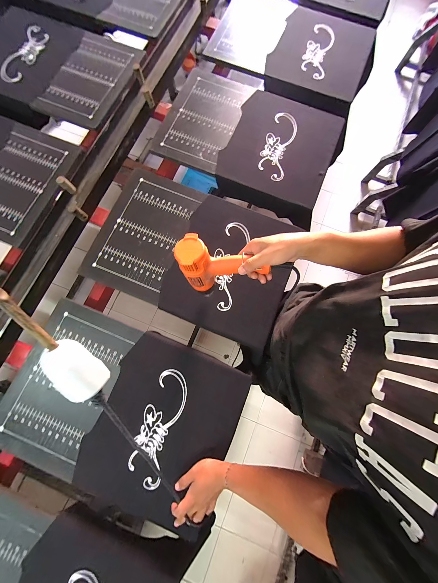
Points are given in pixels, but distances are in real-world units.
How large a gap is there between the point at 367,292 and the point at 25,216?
93.5 cm

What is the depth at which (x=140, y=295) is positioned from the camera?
596mm

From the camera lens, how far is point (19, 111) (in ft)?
2.41

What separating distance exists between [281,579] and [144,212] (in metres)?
2.19

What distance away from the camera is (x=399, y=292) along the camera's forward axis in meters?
0.23

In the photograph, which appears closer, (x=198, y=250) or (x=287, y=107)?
(x=198, y=250)

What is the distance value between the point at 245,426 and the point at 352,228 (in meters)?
1.86

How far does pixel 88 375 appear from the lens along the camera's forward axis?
0.21 m

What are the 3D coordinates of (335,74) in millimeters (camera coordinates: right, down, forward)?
(468, -874, 795)

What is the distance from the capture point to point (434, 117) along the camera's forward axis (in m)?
1.03

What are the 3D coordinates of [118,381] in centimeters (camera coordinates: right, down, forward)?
(-27.0, 24.2, 53.0)

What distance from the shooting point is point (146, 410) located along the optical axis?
52.7 cm

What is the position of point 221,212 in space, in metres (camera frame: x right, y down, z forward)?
(0.010, -0.259, 0.643)

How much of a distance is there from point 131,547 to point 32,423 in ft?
1.35

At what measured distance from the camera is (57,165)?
67.9cm

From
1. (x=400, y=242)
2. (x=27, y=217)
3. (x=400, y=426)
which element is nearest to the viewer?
(x=400, y=426)

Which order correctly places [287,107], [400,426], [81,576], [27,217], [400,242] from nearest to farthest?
[400,426]
[400,242]
[81,576]
[27,217]
[287,107]

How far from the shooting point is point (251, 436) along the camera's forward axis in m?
1.31

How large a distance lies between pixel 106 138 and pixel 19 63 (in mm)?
500

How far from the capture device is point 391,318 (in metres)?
0.23

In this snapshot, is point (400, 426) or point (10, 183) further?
point (10, 183)

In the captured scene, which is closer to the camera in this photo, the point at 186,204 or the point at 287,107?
the point at 186,204

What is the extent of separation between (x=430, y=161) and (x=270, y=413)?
1.59m
